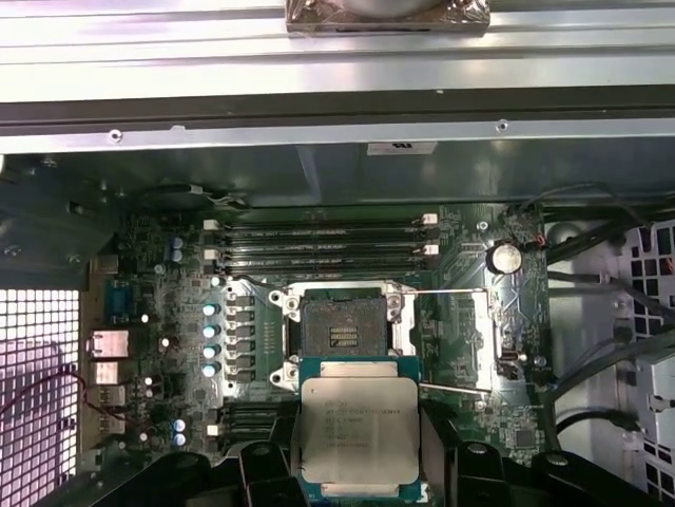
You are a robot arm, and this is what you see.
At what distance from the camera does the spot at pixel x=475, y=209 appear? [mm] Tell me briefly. Approximately 296 millimeters.
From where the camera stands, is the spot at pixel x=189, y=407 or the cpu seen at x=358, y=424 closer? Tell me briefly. It's the cpu seen at x=358, y=424.
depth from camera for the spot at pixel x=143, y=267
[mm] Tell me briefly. Depth: 296 millimeters.
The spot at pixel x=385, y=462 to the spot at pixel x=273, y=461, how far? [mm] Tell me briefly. 61 millimeters or so.
